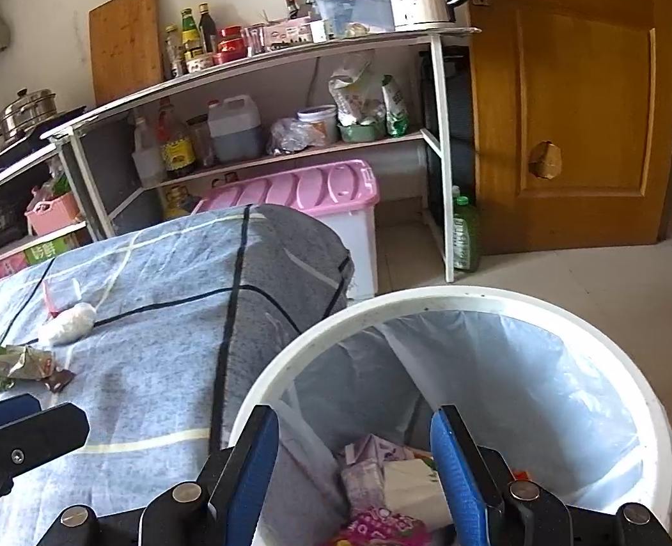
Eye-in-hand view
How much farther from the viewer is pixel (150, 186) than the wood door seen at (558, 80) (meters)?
0.346 m.

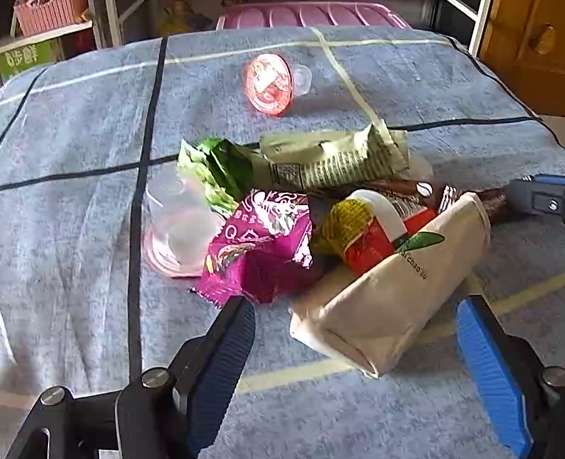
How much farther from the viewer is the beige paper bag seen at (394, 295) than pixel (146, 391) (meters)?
0.055 m.

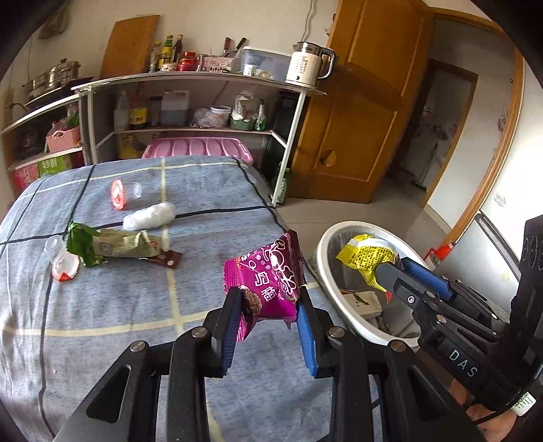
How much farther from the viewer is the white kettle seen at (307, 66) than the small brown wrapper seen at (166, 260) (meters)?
0.471 m.

